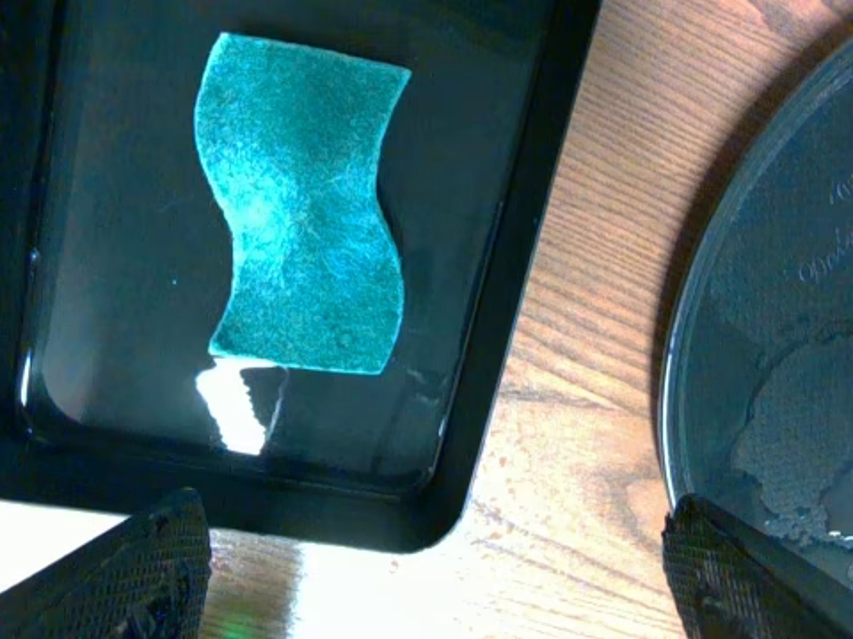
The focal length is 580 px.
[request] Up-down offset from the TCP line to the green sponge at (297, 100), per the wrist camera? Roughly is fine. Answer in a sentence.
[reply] In the gripper's frame, the green sponge at (297, 100)'s up/down displacement from the approach line is 5 cm up.
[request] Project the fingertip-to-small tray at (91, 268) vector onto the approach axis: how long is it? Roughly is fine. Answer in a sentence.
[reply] Measured along the approach axis, the fingertips are short of the small tray at (91, 268) by 14 cm.
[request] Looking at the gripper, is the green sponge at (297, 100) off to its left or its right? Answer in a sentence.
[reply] Compared with the jaws, the green sponge at (297, 100) is off to the left.
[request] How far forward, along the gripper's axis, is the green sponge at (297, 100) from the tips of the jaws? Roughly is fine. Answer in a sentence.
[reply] Ignoring sideways offset, the green sponge at (297, 100) is ahead of the fingertips along the gripper's axis by 14 cm.
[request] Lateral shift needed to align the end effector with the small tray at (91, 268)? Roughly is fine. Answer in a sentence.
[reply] The side offset from the fingertips to the small tray at (91, 268) works out to 13 cm left.
